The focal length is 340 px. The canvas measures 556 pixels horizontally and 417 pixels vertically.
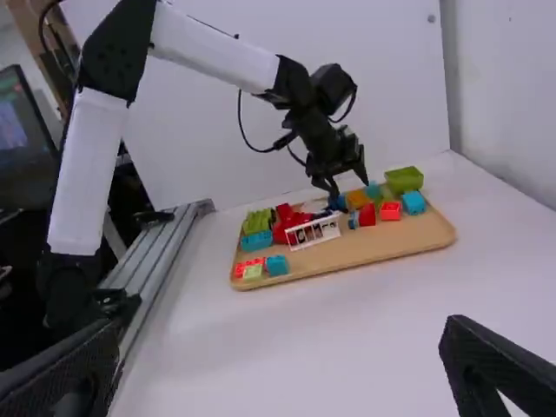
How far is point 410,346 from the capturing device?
386 millimetres

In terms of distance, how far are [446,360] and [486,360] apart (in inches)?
0.78

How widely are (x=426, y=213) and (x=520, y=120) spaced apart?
9.19 inches

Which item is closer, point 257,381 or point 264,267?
point 257,381

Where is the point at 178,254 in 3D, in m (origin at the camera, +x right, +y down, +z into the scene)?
(-0.221, 0.093, 0.747)

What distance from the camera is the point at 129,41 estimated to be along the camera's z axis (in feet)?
1.222

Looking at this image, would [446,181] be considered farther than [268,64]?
Yes

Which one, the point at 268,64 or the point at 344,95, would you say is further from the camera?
the point at 344,95

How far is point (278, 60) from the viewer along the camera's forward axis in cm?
48.8

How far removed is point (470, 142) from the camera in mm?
800

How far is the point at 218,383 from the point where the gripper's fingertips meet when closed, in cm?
37.0

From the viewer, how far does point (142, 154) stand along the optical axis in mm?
855

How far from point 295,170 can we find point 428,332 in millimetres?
554

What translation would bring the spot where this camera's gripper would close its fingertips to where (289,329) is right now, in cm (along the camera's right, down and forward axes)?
(1.4, 12.4, 36.6)

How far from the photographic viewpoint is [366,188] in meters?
0.762

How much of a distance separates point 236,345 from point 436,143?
0.693 metres

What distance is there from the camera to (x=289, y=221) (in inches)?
26.69

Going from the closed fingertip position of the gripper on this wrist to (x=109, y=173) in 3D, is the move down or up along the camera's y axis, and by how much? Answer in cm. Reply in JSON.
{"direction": "up", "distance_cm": 8.2}

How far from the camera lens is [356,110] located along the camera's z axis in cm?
81.6

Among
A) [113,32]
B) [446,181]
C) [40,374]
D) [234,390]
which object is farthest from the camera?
[446,181]

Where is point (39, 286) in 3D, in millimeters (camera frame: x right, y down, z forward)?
(-279, 86, 392)

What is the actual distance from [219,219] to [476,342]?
32.16 inches

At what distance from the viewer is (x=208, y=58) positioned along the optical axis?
0.440 metres

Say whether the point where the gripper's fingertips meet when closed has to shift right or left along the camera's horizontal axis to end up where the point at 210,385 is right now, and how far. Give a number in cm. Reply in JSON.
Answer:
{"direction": "left", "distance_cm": 8.4}

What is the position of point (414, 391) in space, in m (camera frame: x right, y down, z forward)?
(0.136, 0.179, 0.338)

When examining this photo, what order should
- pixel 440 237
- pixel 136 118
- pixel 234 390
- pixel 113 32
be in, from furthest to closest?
1. pixel 136 118
2. pixel 440 237
3. pixel 234 390
4. pixel 113 32

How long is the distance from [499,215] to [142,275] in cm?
64.1
